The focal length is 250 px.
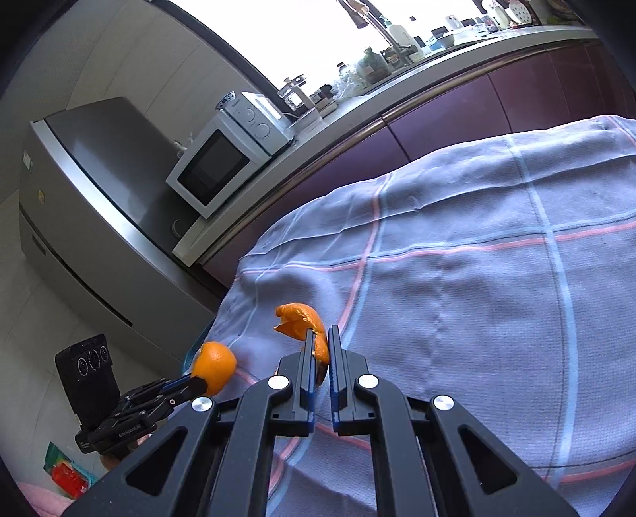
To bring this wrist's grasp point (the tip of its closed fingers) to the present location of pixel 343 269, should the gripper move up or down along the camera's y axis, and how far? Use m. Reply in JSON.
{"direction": "up", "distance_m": 0.041}

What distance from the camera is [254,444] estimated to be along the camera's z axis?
5.0 centimetres

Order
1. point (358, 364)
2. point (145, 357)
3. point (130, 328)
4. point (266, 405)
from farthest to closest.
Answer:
point (145, 357) → point (130, 328) → point (358, 364) → point (266, 405)

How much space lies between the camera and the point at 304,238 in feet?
1.08

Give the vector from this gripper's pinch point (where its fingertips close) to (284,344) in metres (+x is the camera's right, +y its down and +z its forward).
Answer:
(-0.035, 0.032, 0.101)

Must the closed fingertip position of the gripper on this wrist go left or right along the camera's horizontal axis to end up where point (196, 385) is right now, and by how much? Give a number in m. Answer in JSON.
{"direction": "left", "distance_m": 0.121}

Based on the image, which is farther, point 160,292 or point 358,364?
point 160,292

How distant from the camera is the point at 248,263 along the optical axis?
0.41 metres

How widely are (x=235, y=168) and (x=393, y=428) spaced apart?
0.84m

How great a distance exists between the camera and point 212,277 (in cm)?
82.9

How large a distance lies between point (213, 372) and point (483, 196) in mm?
298

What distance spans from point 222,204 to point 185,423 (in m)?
0.90

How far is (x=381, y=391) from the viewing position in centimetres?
7.1

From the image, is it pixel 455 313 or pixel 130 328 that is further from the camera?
pixel 130 328

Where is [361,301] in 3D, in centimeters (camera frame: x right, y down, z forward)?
(3.5, 2.2, 19.9)

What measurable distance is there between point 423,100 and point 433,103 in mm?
25

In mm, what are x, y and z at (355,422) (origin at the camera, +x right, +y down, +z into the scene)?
(11, 45, 64)

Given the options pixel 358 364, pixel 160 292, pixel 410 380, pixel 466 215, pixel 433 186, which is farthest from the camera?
pixel 160 292

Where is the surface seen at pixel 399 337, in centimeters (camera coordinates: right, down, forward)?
(5.3, 4.2, 15.3)

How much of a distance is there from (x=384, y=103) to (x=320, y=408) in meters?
0.58

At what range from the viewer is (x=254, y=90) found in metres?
0.84

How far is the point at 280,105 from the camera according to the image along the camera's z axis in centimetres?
85.3

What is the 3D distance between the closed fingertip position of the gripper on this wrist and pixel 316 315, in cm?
1.5

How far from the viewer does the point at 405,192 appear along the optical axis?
0.24 meters

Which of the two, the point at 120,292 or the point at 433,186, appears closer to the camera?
the point at 433,186

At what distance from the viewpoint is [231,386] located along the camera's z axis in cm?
23.4

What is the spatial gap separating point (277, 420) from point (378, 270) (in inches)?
6.42
